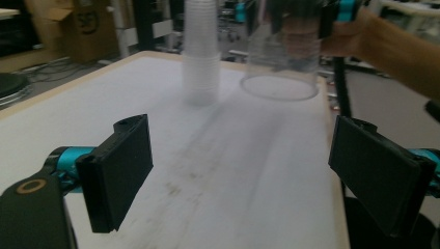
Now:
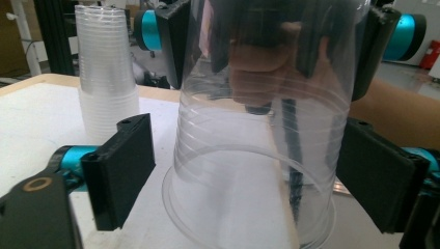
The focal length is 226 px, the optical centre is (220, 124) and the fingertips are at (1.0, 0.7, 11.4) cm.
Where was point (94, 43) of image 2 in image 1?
[195, 19]
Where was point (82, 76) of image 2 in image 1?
[185, 43]
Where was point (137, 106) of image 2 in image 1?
[218, 70]
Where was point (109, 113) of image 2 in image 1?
[200, 71]
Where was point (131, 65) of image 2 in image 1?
[216, 36]
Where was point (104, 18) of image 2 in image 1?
[202, 2]
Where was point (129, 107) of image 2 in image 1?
[213, 67]
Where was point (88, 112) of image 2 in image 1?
[187, 69]
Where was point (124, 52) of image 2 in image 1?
[213, 26]
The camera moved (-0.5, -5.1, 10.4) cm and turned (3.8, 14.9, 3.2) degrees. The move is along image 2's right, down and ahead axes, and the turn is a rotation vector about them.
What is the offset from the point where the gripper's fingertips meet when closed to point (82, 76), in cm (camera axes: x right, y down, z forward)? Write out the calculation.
Same point in image 1: (185, 43)
Lens distortion: small
Corrected for the turn = (185, 43) rotated by (-3.8, -14.9, -3.2) degrees = (118, 58)
Parallax in x = 118 - 82 = 36 px
Pixels from centre = 118 - 220 = -102 px
Depth = (focal length * move right - pixels from centre * move ahead) / parallax = (226 * (-0.5) - (-102) * 10.4) / 36 = (-113 - (-1060.8)) / 36 = 947.8 / 36 = 26.3 cm
Right of the camera ≈ -16.2 cm
Down from the camera ≈ -5.7 cm
Offset = (right, down, depth) - fingertips = (-16.2, -5.7, 26.3) - (1.0, 0.7, 11.4) = (-17.2, -6.4, 14.9) cm
Would the fingertips close on that exact spot? no
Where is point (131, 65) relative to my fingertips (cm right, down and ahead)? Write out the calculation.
Same point in image 1: (216, 36)
Lens distortion: small
Corrected for the turn = (216, 36) rotated by (-3.8, -14.9, -3.2) degrees = (152, 52)
Parallax in x = 152 - 131 = 21 px
Pixels from centre = 152 - 220 = -68 px
Depth = (focal length * move right - pixels from centre * move ahead) / parallax = (226 * (-0.5) - (-68) * 10.4) / 21 = (-113 - (-707.2)) / 21 = 594.2 / 21 = 28.3 cm
Right of the camera = (x - centre x) * depth / focal length = (131 - 220) * 28.3 / 226 = -11.1 cm
Down from the camera = (y - centre y) * depth / focal length = (65 - 124) * 28.3 / 226 = -7.4 cm
Offset = (right, down, depth) - fingertips = (-11.1, -7.4, 28.3) - (1.0, 0.7, 11.4) = (-12.1, -8.1, 16.9) cm
Would the fingertips close on that exact spot? no
